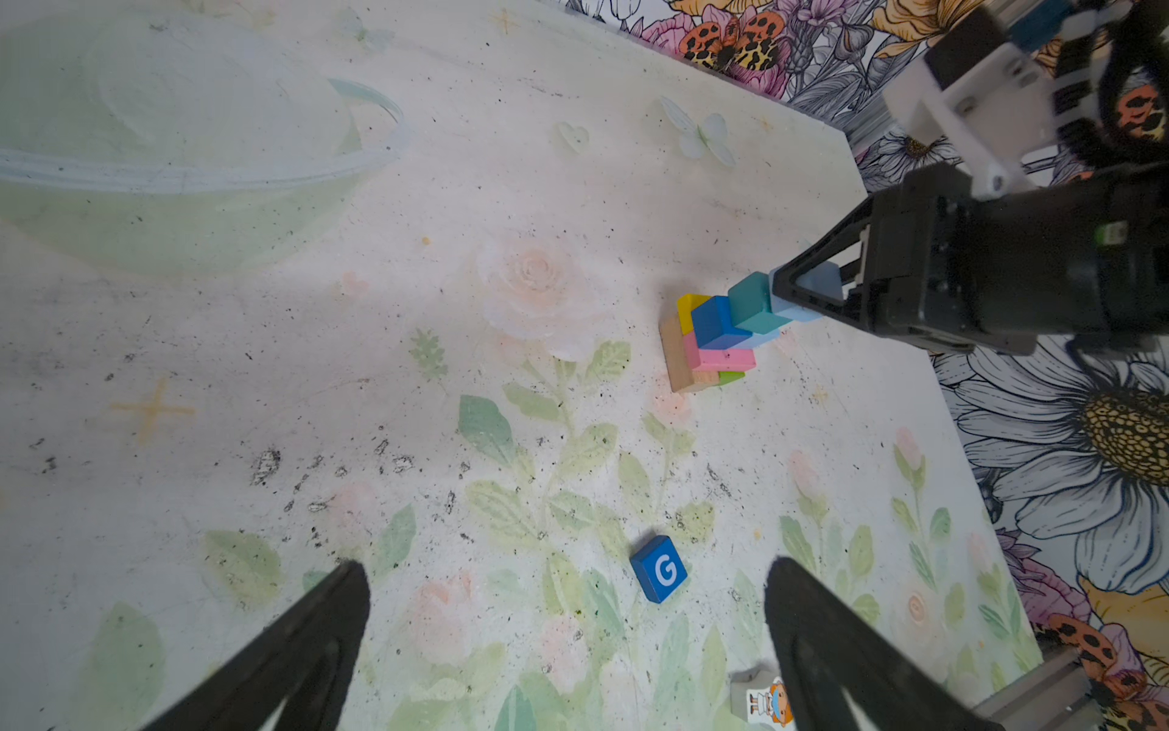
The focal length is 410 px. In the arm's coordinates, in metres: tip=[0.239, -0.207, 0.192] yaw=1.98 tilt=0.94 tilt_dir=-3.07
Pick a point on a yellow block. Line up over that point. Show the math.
Yellow block: at (688, 300)
Spot straight below the gripper: (441, 562)
Error right in the image ~ 0.171 m
Error up in the image ~ 0.180 m
Image right, in the arm's axes = (cos(yaw), sin(yaw)) = (cos(1.98), sin(1.98)) = (-0.398, 0.917)
Image up, in the arm's axes = (-sin(yaw), cos(yaw)) = (-0.917, -0.398)
Move = error right * image right + error up * image up = 0.171 * (-0.398, 0.917) + 0.180 * (-0.917, -0.398) = (-0.233, 0.085) m
Goal = tip + move = (0.239, -0.207) + (-0.233, 0.085) = (0.006, -0.122) m
Distance to move = sqrt((-0.233)**2 + 0.085**2) = 0.248 m
Lined up before the move (within 0.02 m)? 0.248 >= 0.02, so no
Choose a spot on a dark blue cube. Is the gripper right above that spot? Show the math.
Dark blue cube: at (659, 569)
Spot straight below the gripper: (441, 562)
Error right in the image ~ 0.145 m
Error up in the image ~ -0.008 m
Image right, in the arm's axes = (cos(yaw), sin(yaw)) = (cos(1.98), sin(1.98)) = (-0.398, 0.917)
Image up, in the arm's axes = (-sin(yaw), cos(yaw)) = (-0.917, -0.398)
Move = error right * image right + error up * image up = 0.145 * (-0.398, 0.917) + (-0.008) * (-0.917, -0.398) = (-0.050, 0.136) m
Goal = tip + move = (0.239, -0.207) + (-0.050, 0.136) = (0.189, -0.071) m
Distance to move = sqrt((-0.050)**2 + 0.136**2) = 0.145 m
Lined up (within 0.02 m)? 0.145 >= 0.02, so no
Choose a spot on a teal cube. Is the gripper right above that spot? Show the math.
Teal cube: at (752, 315)
Spot straight below the gripper: (441, 562)
Error right in the image ~ 0.180 m
Error up in the image ~ 0.143 m
Image right, in the arm's axes = (cos(yaw), sin(yaw)) = (cos(1.98), sin(1.98)) = (-0.398, 0.917)
Image up, in the arm's axes = (-sin(yaw), cos(yaw)) = (-0.917, -0.398)
Move = error right * image right + error up * image up = 0.180 * (-0.398, 0.917) + 0.143 * (-0.917, -0.398) = (-0.203, 0.108) m
Goal = tip + move = (0.239, -0.207) + (-0.203, 0.108) = (0.036, -0.099) m
Distance to move = sqrt((-0.203)**2 + 0.108**2) = 0.230 m
Lined up (within 0.02 m)? 0.230 >= 0.02, so no
